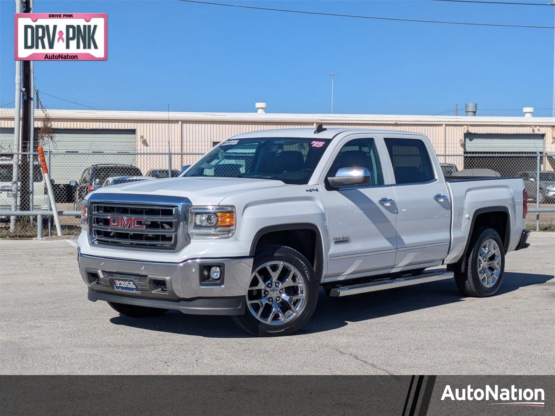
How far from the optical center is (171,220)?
6.34 meters

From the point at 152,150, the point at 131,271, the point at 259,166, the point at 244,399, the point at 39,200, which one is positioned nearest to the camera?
the point at 244,399

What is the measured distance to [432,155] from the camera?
8.59 m

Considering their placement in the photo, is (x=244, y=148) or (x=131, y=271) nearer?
(x=131, y=271)

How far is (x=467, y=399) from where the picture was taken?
16.6 ft

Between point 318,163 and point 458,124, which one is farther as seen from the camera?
point 458,124

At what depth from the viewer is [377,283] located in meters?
7.65

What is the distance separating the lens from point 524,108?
140ft

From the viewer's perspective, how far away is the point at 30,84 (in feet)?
59.5

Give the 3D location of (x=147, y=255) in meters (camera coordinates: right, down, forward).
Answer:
(-1.14, 0.42, 6.41)

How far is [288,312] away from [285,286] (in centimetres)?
25

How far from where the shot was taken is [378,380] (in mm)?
5434

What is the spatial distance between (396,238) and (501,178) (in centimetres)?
234

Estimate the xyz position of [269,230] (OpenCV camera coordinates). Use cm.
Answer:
(-7, 20, 658)

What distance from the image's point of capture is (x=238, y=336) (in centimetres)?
683

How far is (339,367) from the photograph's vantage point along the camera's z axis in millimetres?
5754

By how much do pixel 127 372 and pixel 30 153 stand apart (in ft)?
37.5

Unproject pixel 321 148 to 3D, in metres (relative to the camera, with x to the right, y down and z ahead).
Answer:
(0.45, -0.61, 7.47)

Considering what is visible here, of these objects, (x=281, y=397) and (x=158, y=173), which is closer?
(x=281, y=397)

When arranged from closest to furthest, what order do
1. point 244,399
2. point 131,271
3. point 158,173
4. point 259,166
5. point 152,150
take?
1. point 244,399
2. point 131,271
3. point 259,166
4. point 158,173
5. point 152,150

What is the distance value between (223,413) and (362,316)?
3.42 meters

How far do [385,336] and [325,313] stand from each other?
1.24m

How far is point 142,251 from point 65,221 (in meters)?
13.1
